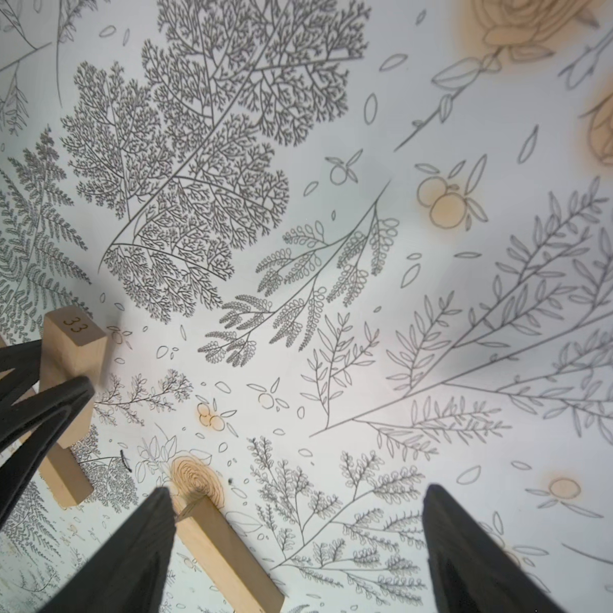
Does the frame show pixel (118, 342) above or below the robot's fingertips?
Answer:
Above.
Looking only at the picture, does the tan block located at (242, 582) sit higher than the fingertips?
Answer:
No.
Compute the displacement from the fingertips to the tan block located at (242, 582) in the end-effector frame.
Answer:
Left 3.0 centimetres, down 12.8 centimetres, forward 4.7 centimetres.
